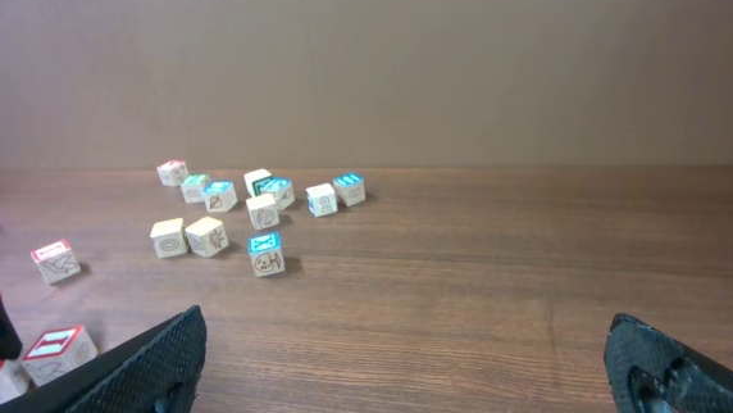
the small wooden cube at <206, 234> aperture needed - 4 centimetres
